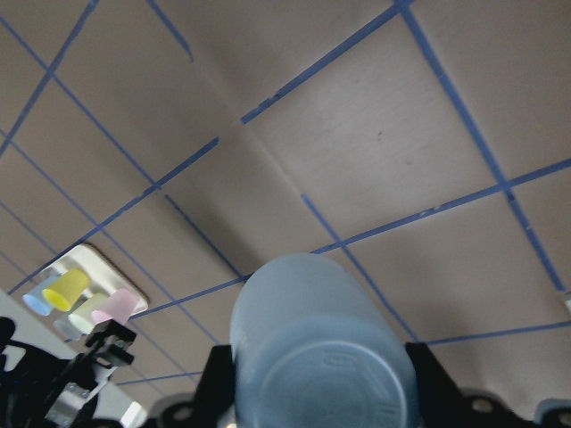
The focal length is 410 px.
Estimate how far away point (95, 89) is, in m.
0.64
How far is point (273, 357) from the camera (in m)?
0.12
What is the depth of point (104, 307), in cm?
96.1
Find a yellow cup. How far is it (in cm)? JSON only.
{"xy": [64, 292], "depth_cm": 98.6}
